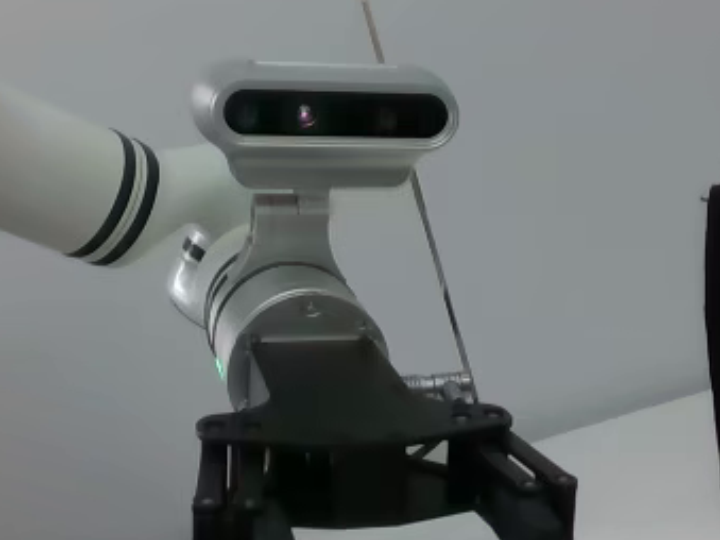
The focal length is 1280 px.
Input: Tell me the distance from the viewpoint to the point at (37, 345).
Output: The depth is 84.3 centimeters.
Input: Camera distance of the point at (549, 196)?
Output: Depth: 85.3 centimeters.
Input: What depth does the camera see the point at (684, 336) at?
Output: 87.2 centimeters from the camera.
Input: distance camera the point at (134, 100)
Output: About 82.5 centimeters from the camera.
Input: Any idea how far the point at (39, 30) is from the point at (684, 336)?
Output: Roughly 47.0 centimeters in a straight line.
